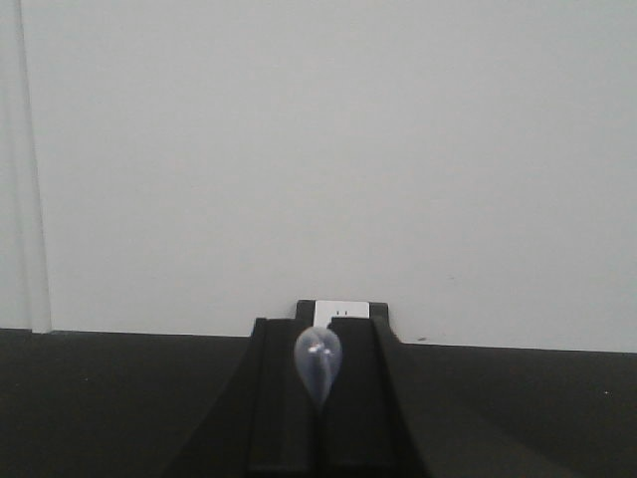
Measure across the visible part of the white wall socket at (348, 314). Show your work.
Real size ≈ 8.5 cm
Edge pixels: (315, 314), (368, 314)
Apparent size = 368 − 315 = 53 px
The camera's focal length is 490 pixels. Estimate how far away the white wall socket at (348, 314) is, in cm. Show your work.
Depth = focal length × real size / apparent size = 490 × 8.5 / 53 = 78.6 cm
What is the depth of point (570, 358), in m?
0.761
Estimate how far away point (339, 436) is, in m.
0.080
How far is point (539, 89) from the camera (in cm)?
72.8
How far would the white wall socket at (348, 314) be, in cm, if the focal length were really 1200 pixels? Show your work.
Depth = focal length × real size / apparent size = 1200 × 8.5 / 53 = 192.5 cm
